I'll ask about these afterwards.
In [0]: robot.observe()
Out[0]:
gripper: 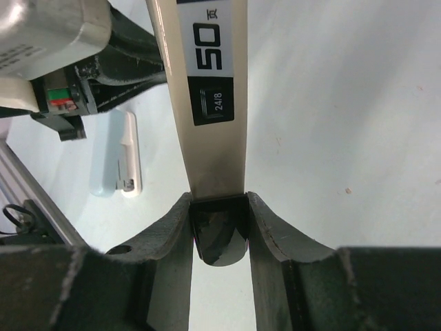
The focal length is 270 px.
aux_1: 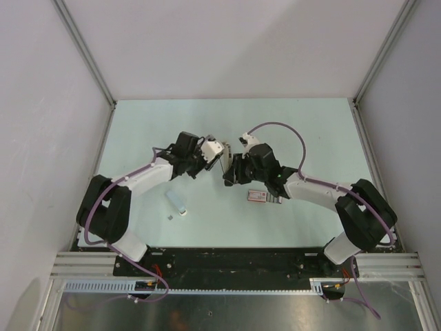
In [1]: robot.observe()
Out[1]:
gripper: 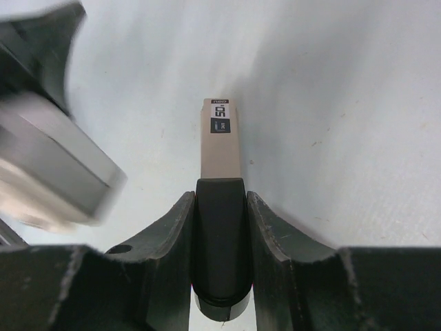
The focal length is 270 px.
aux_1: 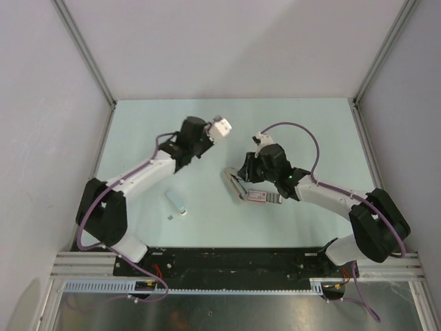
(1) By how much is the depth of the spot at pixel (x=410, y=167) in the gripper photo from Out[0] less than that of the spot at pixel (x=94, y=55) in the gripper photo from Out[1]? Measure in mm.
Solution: 145 mm.
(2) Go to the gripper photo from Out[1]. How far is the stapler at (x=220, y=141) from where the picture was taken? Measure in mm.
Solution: Roughly 172 mm.
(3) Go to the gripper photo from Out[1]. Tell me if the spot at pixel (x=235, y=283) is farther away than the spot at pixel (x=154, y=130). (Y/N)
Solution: N.
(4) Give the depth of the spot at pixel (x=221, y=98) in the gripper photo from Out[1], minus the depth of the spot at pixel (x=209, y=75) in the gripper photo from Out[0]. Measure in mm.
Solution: 164 mm.
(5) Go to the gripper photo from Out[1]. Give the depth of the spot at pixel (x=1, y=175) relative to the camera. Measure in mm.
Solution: Roughly 84 mm.
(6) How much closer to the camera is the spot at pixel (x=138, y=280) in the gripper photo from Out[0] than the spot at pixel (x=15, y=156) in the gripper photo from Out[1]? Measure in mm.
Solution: 34 mm.
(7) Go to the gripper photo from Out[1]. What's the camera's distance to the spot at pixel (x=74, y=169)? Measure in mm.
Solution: Roughly 98 mm.
